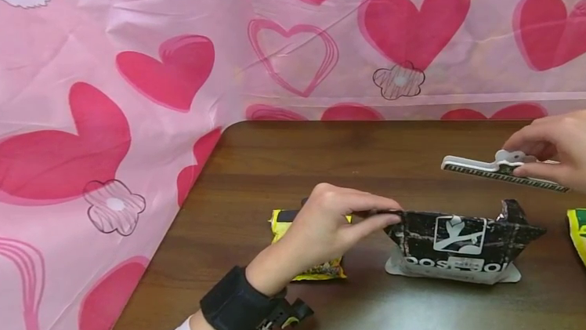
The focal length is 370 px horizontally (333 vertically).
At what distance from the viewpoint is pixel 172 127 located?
1.898 ft

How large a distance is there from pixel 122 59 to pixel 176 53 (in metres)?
0.068

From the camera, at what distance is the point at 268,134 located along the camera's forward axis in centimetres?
73.4

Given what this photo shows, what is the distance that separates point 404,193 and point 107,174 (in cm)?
39.4

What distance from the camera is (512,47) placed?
19.61 inches

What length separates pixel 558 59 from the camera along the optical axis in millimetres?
495

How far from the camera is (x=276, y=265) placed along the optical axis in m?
0.362

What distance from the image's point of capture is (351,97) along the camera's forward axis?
0.640 m

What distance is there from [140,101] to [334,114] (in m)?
0.318

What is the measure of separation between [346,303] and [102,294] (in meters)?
0.295

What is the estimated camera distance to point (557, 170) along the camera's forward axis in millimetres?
300

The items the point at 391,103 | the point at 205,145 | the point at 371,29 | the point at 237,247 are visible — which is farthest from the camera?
the point at 205,145

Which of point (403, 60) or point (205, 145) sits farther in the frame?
point (205, 145)

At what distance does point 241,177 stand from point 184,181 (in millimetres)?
88

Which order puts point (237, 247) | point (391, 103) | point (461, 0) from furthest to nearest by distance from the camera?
1. point (391, 103)
2. point (237, 247)
3. point (461, 0)

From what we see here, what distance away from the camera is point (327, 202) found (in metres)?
0.349

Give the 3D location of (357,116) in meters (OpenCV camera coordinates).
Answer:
(0.122, -0.103, 0.685)

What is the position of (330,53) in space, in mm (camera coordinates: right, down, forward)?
(59, -193, 572)

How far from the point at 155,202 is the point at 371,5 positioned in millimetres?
434

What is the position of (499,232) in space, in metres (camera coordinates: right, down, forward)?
(0.211, 0.078, 0.345)

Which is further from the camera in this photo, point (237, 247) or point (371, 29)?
point (237, 247)

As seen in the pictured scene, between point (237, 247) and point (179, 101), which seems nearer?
point (237, 247)

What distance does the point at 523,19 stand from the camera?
46.2 cm
